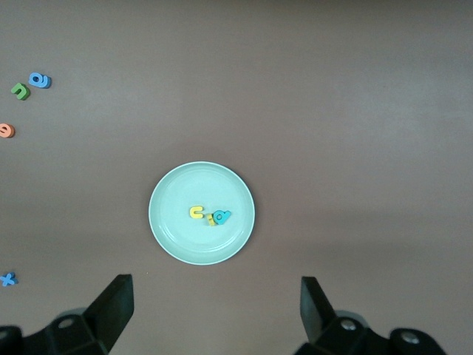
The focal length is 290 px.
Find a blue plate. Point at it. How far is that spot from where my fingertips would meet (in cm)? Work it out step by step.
Where the fingertips would meet: at (219, 282), depth ≈ 16.4 cm
Blue plate: at (204, 184), depth ≈ 54.7 cm
Forward = object depth - fingertip depth = 54.7 - 16.4 = 38.3 cm
Right of the fingertips ≈ -5.4 cm
Down from the fingertips ≈ -4.9 cm
Straight-line distance = sqrt(forward^2 + right^2 + down^2) = sqrt(38.3^2 + (-5.4)^2 + (-4.9)^2) = 39.0 cm
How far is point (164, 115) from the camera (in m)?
0.537
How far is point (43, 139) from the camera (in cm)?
54.2
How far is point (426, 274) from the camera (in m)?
0.573
